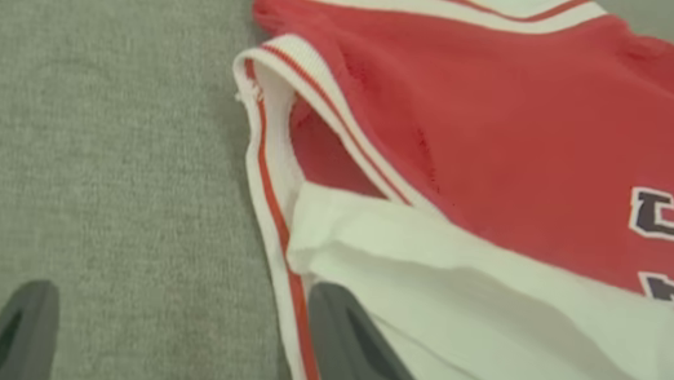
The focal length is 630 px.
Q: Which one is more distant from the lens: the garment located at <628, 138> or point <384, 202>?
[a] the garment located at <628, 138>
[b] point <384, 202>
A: a
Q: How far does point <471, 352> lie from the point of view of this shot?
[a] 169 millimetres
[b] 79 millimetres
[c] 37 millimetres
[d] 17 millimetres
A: a
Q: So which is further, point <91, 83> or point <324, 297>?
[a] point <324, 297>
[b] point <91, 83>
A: b
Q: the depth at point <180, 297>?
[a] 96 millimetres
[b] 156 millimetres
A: b
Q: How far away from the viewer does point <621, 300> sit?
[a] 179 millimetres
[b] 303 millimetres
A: a
